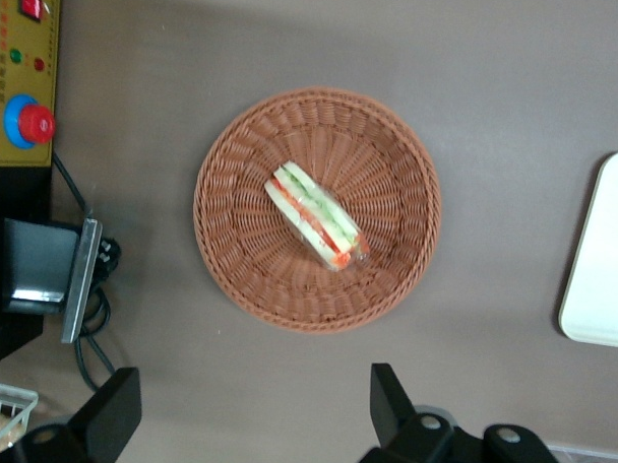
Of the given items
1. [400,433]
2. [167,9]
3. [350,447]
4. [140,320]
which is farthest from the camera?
[350,447]

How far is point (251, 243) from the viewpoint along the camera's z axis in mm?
514

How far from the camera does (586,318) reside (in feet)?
1.787

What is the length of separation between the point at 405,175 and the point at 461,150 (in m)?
0.092

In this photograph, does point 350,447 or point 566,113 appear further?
point 350,447

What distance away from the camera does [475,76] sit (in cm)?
49.4

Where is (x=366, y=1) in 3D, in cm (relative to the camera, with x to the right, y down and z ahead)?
(7.0, -28.1, 48.0)

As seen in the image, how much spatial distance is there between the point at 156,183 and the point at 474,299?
0.458m

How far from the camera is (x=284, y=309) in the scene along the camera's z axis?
1.642 feet

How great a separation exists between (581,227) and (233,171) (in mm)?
471

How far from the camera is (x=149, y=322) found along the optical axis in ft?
1.796

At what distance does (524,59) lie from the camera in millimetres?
491

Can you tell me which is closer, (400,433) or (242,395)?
(400,433)

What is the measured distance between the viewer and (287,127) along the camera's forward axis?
0.485m

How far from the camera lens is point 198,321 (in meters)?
0.547

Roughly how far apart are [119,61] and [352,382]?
52.7cm

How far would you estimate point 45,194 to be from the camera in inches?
19.94

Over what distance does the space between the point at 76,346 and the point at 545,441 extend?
69.5 cm

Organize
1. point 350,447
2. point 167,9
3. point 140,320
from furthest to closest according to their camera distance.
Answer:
point 350,447 → point 140,320 → point 167,9

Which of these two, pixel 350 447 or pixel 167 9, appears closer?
pixel 167 9

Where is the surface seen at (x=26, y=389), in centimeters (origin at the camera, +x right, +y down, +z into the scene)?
(-40.4, 22.6, 56.5)

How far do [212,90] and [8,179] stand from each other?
0.248m

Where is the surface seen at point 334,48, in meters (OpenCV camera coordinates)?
(0.032, -0.227, 0.488)
